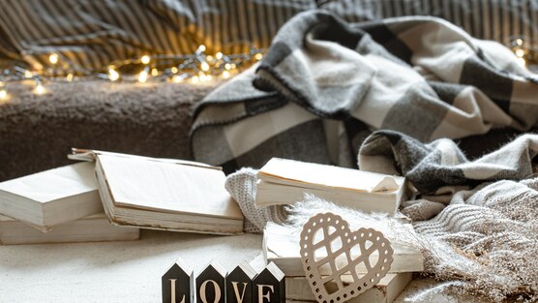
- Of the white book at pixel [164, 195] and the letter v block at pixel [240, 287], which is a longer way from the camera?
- The white book.
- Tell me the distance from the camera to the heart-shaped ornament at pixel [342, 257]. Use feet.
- 5 feet.
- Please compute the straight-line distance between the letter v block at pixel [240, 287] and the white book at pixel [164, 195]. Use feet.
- 1 foot.
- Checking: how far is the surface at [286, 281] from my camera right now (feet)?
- 5 feet.
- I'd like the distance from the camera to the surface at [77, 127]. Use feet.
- 7 feet.
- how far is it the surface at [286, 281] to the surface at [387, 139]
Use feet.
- 1 foot.
